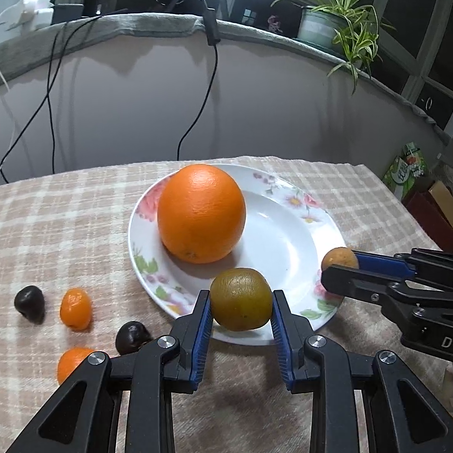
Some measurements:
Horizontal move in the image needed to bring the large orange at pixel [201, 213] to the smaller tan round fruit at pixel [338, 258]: right.
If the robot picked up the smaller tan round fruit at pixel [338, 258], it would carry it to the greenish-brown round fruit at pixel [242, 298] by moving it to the left in the frame.
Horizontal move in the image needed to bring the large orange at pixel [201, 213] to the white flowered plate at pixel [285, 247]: right.
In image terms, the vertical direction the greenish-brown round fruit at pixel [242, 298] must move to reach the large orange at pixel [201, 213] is up.
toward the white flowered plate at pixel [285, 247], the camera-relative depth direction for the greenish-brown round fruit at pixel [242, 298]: farther
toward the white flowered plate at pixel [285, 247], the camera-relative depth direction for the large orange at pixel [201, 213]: farther
